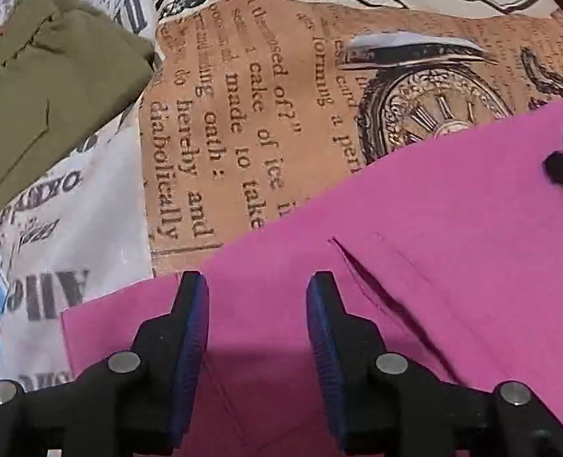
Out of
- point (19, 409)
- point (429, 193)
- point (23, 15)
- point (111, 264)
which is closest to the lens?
point (19, 409)

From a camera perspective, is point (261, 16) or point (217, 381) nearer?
point (217, 381)

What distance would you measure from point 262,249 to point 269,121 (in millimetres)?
62

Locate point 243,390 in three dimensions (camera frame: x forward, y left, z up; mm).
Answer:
(115, 11, -48)

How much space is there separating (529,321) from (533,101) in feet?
0.560

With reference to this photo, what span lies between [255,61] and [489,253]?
132 mm

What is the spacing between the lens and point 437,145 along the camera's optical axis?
17.7 cm

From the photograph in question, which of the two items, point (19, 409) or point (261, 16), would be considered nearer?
point (19, 409)

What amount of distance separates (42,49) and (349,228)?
0.258m

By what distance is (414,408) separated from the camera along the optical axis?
68mm

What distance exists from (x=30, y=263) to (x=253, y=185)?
0.299 ft

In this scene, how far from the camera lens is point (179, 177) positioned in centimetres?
15.6

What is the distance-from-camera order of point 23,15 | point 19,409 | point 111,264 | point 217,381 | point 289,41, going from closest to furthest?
point 19,409 < point 217,381 < point 111,264 < point 289,41 < point 23,15

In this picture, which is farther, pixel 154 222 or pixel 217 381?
pixel 154 222

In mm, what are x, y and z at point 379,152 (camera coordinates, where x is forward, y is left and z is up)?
(174, -42, 32)

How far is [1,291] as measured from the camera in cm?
14.3

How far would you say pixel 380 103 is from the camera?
0.623ft

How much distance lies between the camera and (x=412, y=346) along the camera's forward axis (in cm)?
12.6

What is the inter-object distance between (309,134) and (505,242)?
3.84 inches

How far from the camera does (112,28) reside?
22.2cm

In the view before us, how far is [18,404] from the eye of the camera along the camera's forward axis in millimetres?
63

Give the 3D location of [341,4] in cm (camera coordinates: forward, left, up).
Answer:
(23.4, -4.0, 14.1)

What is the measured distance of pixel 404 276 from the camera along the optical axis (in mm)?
137
